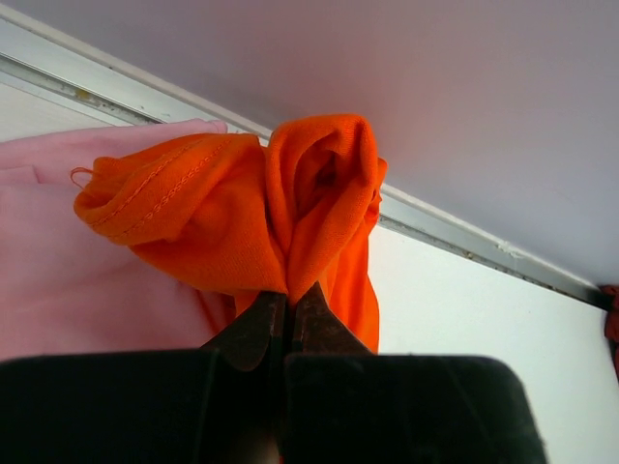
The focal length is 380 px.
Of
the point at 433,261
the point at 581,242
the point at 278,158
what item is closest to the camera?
the point at 278,158

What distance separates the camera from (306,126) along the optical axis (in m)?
0.118

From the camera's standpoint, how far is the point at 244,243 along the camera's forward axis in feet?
0.387

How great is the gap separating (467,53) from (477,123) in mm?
62

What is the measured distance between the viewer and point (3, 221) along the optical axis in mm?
169

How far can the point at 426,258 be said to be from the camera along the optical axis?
37.4cm

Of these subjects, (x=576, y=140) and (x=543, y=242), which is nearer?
(x=576, y=140)

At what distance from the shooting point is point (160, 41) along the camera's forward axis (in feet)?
0.714

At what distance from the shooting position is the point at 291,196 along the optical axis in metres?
0.127

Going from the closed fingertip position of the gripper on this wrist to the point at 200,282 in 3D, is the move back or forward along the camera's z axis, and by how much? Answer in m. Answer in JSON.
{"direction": "back", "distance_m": 0.027}

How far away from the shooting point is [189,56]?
0.228m

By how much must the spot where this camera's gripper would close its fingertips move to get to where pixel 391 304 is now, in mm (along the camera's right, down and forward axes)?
(78, 45, 196)

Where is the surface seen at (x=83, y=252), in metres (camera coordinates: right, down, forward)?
(-0.114, 0.008, 0.188)

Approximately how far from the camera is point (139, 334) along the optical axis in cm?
20.4

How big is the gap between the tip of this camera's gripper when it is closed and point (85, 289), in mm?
119

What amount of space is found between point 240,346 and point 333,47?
0.173 meters

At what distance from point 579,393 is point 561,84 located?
515mm

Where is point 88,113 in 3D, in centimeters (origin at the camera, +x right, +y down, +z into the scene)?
(-13.7, -7.6, 22.9)

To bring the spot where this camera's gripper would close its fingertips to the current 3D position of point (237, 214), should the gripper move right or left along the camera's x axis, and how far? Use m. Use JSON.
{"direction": "left", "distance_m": 0.018}

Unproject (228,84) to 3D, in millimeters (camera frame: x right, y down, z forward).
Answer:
(-55, -101, 248)

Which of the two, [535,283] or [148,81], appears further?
[535,283]

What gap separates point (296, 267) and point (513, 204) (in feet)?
1.011

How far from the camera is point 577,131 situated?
9.26 inches

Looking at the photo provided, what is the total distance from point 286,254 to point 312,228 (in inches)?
0.47

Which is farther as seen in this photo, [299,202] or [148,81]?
[148,81]

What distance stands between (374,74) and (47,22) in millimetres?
193

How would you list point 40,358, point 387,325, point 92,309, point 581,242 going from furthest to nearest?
1. point 581,242
2. point 387,325
3. point 92,309
4. point 40,358
